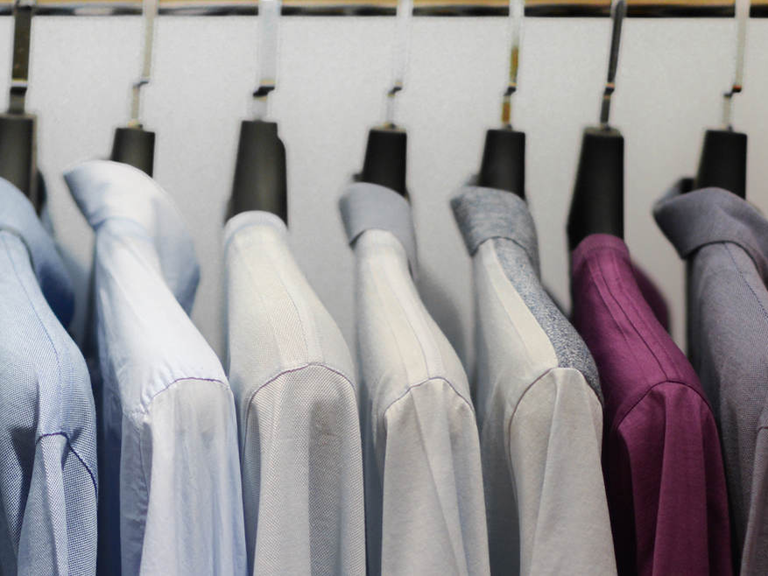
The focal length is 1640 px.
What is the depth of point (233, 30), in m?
1.21
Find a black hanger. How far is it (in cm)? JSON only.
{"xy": [601, 151], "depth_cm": 94.4}
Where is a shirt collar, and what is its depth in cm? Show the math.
Pixel: (141, 210)
Edge pixels: (83, 162), (200, 277)
Size in pixels = √((200 − 83)² + (277 − 162)²) = 164 px
Actual size ≈ 8.9 cm
Distance from the camera = focal length × actual size / size in pixels = 1640 × 8.9 / 164 = 89.0 cm
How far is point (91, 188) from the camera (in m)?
0.88
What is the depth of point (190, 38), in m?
1.21
